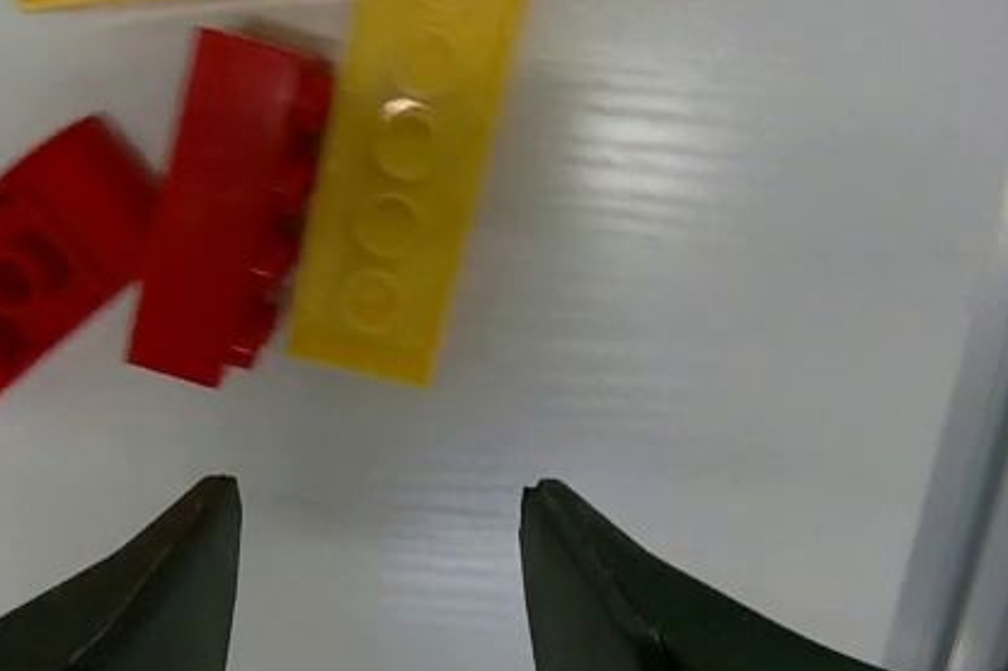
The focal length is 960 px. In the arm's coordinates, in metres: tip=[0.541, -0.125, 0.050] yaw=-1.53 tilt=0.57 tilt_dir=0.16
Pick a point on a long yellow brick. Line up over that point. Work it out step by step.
Long yellow brick: pixel (415, 119)
Where the gripper would land: (399, 391)
Error right in the image ≈ 0.003 m
Error up in the image ≈ 0.055 m
Image right, in the arm's axes = (cos(yaw), sin(yaw)) = (cos(-1.53), sin(-1.53)) = (0.041, -0.999)
Image up, in the arm's axes = (-sin(yaw), cos(yaw)) = (0.999, 0.041)
Move = error right · image right + error up · image up = 0.003 · (0.041, -0.999) + 0.055 · (0.999, 0.041) = (0.055, -0.001) m
Goal = tip + move = (0.541, -0.125) + (0.055, -0.001) = (0.596, -0.126) m
Length of the move = √(0.055² + (-0.001)²) = 0.055 m
Lined up before the move (within 0.02 m)? 0.055 ≥ 0.02, so no
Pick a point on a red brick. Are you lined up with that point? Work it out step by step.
Red brick: pixel (228, 204)
Where the gripper would land: (399, 391)
Error right in the image ≈ -0.029 m
Error up in the image ≈ 0.041 m
Image right, in the arm's axes = (cos(yaw), sin(yaw)) = (cos(-1.53), sin(-1.53)) = (0.041, -0.999)
Image up, in the arm's axes = (-sin(yaw), cos(yaw)) = (0.999, 0.041)
Move = error right · image right + error up · image up = -0.029 · (0.041, -0.999) + 0.041 · (0.999, 0.041) = (0.040, 0.031) m
Goal = tip + move = (0.541, -0.125) + (0.040, 0.031) = (0.581, -0.094) m
Length of the move = √(0.040² + 0.031²) = 0.051 m
Lined up (within 0.02 m)? 0.051 ≥ 0.02, so no
